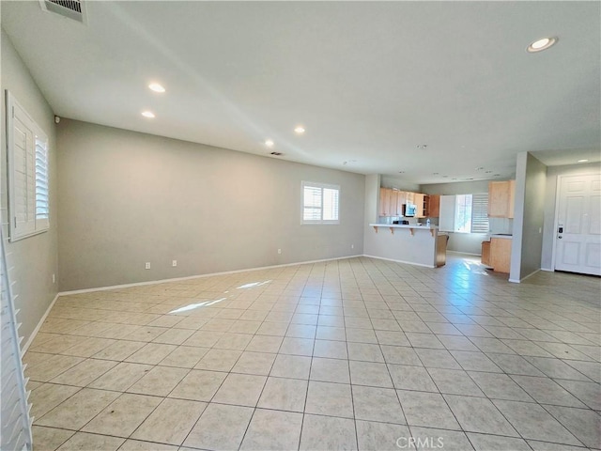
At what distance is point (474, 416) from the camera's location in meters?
1.65

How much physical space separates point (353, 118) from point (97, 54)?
113 inches

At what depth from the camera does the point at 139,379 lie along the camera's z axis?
1967mm

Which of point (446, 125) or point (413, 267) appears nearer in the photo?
point (446, 125)

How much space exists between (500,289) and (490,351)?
2.80m

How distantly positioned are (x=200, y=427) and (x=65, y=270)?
12.5ft

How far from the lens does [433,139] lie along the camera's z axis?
427 cm

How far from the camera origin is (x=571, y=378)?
6.79 ft

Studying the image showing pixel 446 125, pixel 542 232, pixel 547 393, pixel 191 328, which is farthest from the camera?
pixel 542 232

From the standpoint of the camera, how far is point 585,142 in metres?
4.21

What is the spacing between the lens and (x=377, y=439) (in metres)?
1.47

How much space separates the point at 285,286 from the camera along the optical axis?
4.57 meters

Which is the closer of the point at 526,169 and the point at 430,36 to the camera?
the point at 430,36

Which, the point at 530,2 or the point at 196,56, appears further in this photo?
the point at 196,56

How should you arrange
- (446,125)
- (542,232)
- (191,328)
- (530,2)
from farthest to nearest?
(542,232)
(446,125)
(191,328)
(530,2)

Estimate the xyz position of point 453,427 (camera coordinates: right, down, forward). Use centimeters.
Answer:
(97, 128, 156)

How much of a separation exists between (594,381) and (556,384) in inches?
14.8

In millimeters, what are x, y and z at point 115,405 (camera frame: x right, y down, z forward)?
(-1271, 1239, 1698)

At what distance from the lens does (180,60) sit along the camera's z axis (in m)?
2.22

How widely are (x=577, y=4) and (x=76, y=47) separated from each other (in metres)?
3.72

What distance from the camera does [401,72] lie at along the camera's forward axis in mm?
2332

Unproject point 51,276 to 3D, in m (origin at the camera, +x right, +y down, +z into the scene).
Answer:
(-3.40, 0.70, 3.36)

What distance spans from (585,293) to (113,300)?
26.2ft
